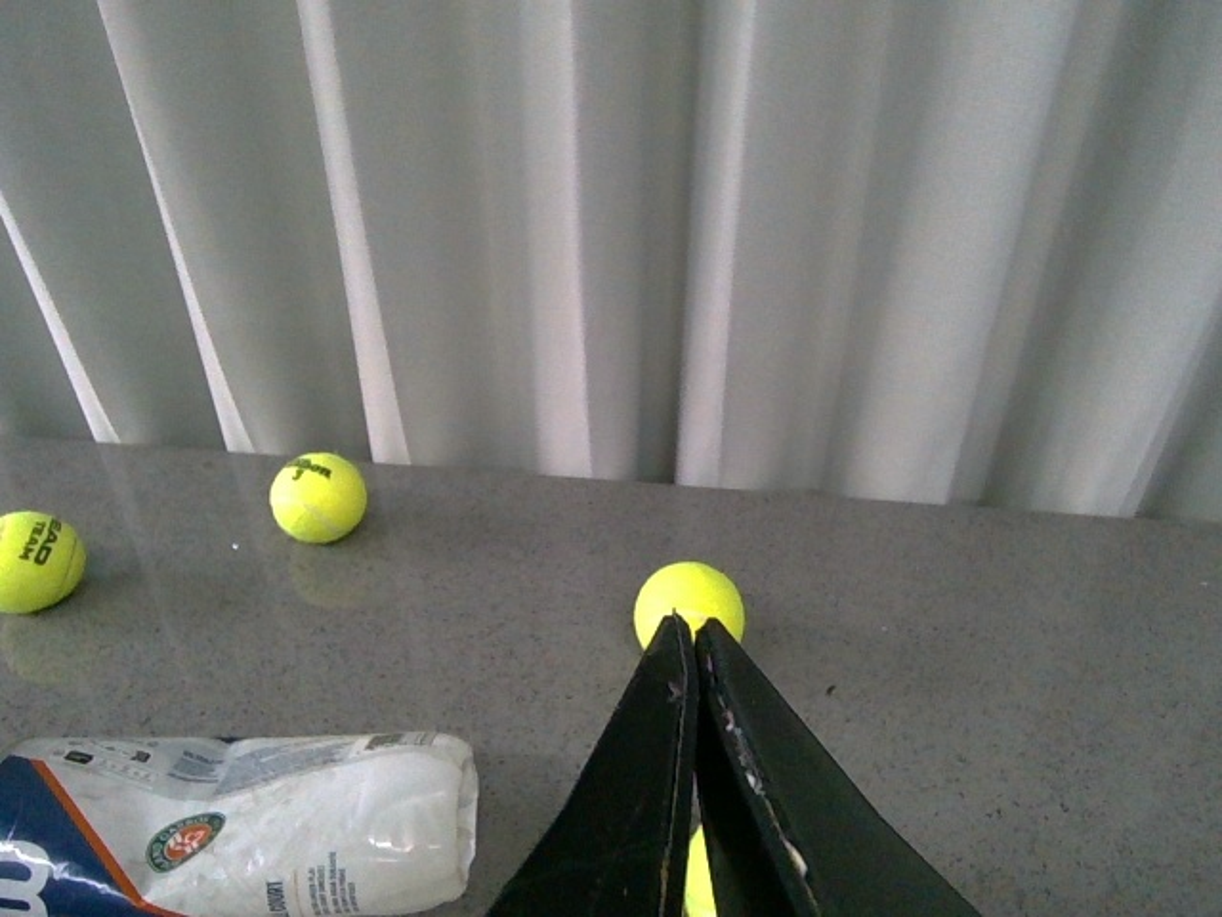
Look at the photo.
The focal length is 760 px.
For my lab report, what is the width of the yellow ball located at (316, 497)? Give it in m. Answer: roughly 0.068m
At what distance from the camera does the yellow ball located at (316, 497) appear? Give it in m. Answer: roughly 0.555m
